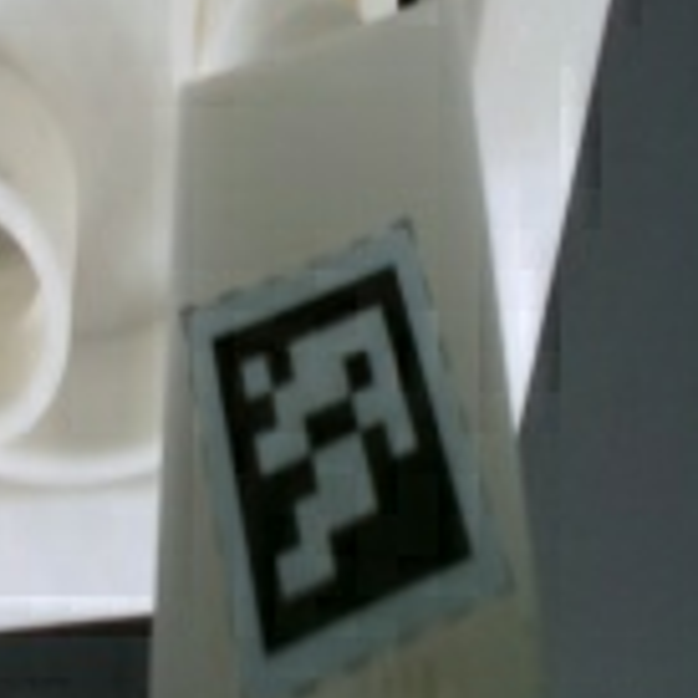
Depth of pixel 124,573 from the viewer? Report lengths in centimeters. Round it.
16 cm
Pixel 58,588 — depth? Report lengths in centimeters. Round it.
15 cm
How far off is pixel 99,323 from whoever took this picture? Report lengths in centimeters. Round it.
15 cm
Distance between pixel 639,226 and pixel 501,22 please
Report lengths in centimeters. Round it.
8 cm
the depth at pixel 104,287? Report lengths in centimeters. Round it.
15 cm
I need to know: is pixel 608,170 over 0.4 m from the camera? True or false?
false
